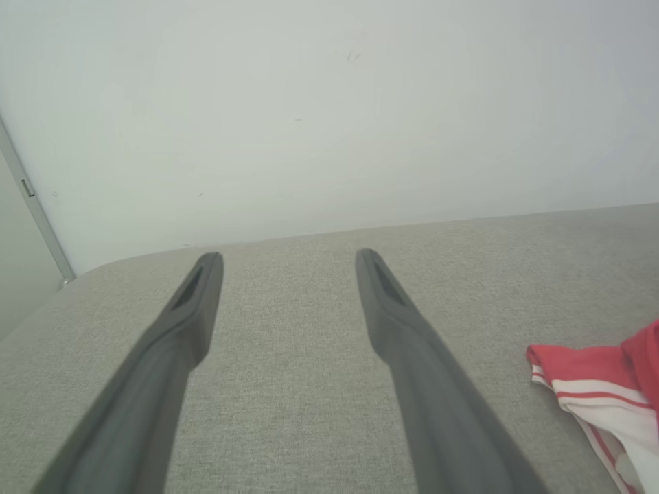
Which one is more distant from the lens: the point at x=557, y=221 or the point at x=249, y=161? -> The point at x=249, y=161
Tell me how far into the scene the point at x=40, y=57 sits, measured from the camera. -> Roughly 54.1 cm
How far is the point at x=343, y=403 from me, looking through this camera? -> Roughly 24.8 cm
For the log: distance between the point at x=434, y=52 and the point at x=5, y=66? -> Roughly 77.8 cm
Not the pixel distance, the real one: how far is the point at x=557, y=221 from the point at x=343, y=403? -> Roughly 42.2 cm
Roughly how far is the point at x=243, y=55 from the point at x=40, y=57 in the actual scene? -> Roughly 37.2 cm
